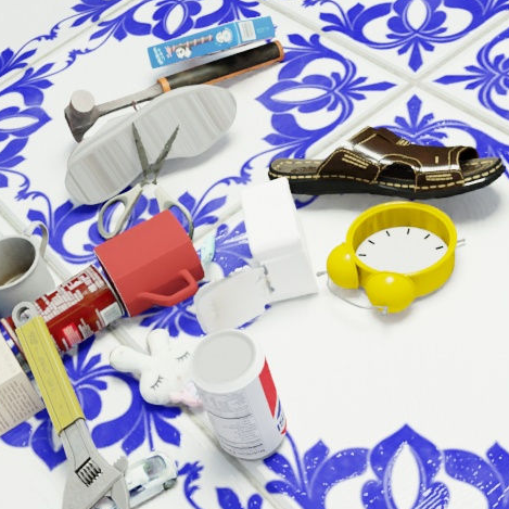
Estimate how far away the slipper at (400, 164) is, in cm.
110.8
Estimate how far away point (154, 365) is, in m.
1.023
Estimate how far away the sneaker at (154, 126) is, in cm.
126.1
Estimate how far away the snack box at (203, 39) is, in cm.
133.3
